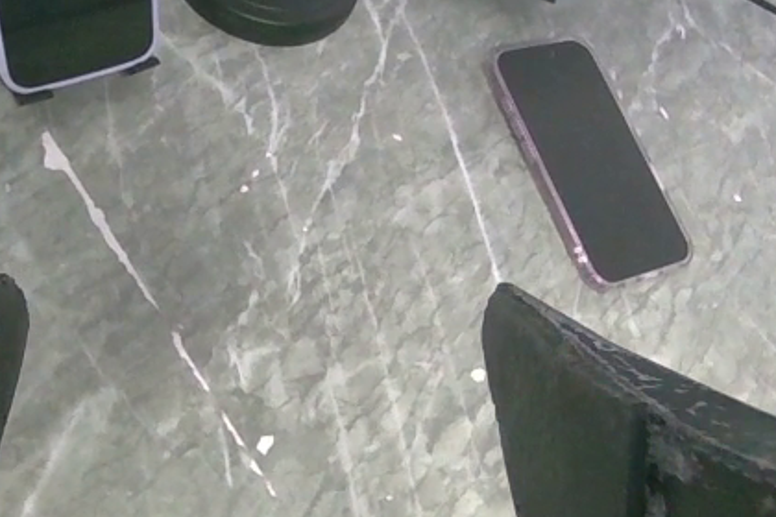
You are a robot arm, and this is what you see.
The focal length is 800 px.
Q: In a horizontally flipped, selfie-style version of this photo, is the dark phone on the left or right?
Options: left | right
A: left
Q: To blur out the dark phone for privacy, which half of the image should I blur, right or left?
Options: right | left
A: right
